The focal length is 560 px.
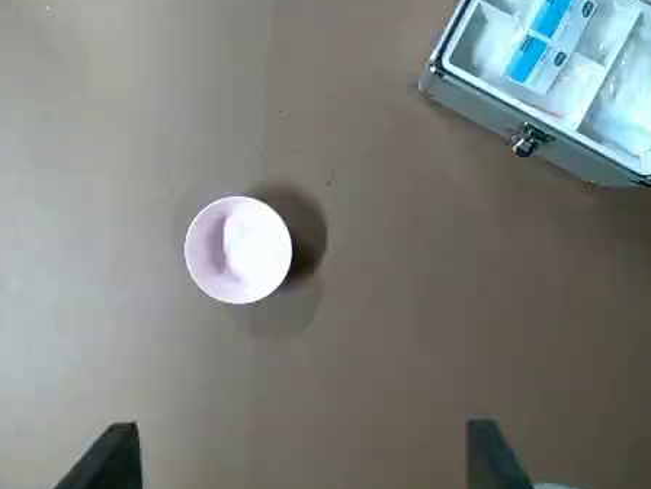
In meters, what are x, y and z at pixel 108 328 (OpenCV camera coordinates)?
(-0.262, 0.101, 0.687)

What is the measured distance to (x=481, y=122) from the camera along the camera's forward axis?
2.052ft

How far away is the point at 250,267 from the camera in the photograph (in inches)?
26.41

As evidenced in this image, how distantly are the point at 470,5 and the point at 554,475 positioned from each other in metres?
0.544

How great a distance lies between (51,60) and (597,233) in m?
0.674

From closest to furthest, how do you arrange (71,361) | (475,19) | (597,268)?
(475,19)
(597,268)
(71,361)

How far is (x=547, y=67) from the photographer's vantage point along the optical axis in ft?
1.763

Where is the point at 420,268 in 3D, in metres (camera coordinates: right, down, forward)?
(0.112, 0.028, 0.661)

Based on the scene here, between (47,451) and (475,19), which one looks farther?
(47,451)

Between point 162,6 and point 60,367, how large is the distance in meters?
0.449

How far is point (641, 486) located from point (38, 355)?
0.746 m

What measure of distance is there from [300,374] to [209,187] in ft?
0.813

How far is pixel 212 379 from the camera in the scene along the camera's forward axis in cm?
68.6

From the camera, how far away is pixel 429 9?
635 millimetres

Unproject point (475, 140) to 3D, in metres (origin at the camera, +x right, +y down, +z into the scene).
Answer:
(0.175, -0.121, 0.645)

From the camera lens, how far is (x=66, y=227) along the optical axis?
679 mm

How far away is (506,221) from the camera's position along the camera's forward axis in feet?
2.137

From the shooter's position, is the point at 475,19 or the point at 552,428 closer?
the point at 475,19

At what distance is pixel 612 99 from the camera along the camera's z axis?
0.545m

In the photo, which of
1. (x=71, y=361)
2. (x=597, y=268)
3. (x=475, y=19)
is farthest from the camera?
(x=71, y=361)

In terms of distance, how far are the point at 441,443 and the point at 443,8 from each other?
0.511 m

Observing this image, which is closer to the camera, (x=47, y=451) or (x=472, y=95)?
(x=472, y=95)

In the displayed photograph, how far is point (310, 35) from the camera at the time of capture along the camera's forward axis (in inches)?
25.39
